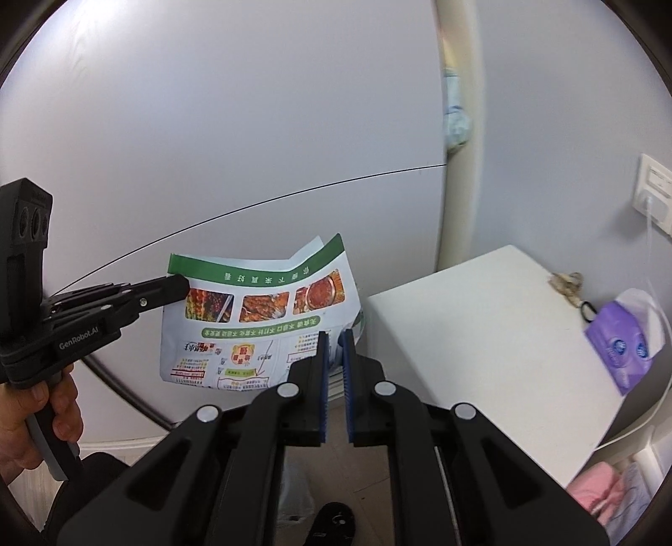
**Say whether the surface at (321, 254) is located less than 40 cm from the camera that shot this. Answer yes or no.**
yes

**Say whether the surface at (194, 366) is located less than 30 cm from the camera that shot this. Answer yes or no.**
yes

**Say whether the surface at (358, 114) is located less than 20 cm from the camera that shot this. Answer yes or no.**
no

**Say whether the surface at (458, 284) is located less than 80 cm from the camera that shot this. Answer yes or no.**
yes

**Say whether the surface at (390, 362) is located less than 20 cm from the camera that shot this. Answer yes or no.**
no

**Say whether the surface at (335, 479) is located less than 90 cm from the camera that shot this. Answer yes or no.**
yes

